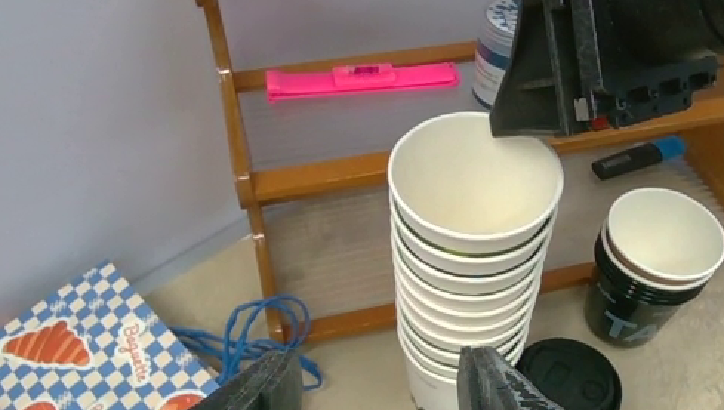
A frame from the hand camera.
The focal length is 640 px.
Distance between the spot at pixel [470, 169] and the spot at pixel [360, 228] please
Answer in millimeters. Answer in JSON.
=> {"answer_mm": 293}
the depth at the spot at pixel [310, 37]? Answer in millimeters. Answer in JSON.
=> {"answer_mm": 561}
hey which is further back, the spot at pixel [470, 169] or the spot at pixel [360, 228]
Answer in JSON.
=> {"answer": "spot at pixel [360, 228]"}
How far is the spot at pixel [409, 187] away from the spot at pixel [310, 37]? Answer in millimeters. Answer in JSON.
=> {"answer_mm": 273}
